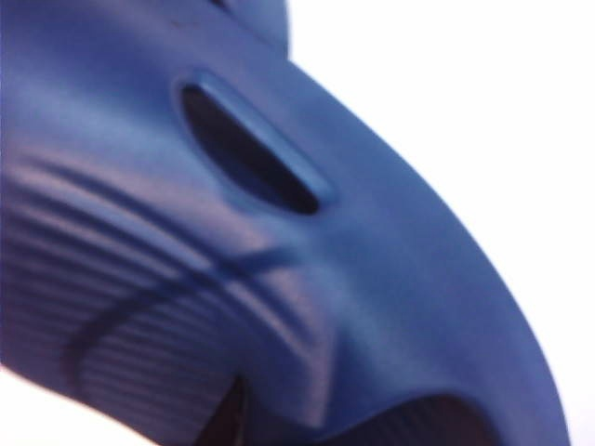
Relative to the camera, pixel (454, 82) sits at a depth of 14.7 centimeters.
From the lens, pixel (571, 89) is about 13.2 centimeters away.
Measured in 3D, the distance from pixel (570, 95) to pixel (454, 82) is 3.5 centimeters.
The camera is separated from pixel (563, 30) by 13.4 centimeters.
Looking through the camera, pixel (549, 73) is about 13.5 centimeters away.
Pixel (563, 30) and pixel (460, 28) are 3.2 centimeters apart.
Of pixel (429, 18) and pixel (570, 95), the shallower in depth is pixel (570, 95).
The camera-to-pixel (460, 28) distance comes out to 14.7 centimeters.
